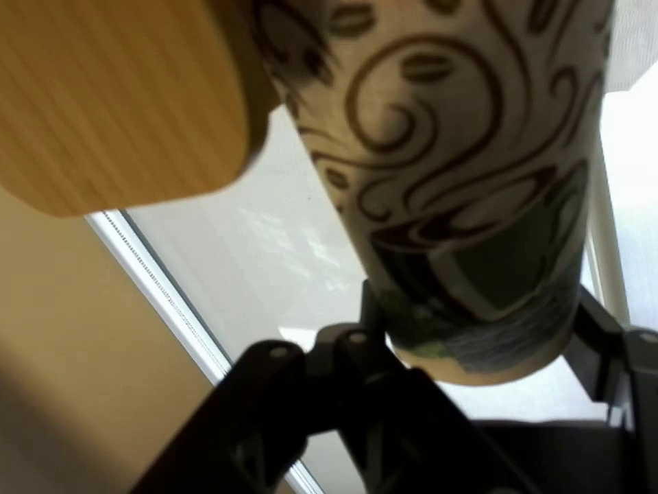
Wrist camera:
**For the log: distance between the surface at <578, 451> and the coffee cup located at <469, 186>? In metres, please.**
0.050 m

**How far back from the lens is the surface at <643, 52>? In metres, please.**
0.655 m

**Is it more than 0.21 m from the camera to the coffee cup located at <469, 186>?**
nope

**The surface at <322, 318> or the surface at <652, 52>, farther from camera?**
the surface at <322, 318>

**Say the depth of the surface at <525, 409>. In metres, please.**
1.072 m

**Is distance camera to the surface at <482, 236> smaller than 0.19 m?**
yep

